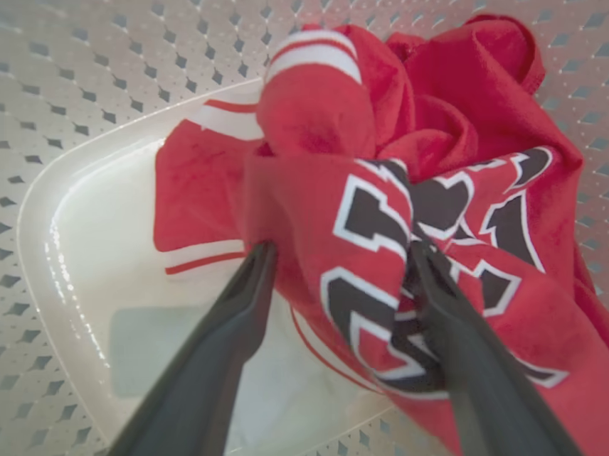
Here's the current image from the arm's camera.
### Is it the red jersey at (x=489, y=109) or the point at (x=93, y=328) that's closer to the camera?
The red jersey at (x=489, y=109)

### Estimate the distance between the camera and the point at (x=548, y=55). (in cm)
14.0 cm

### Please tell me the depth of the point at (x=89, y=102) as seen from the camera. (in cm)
14.3 cm

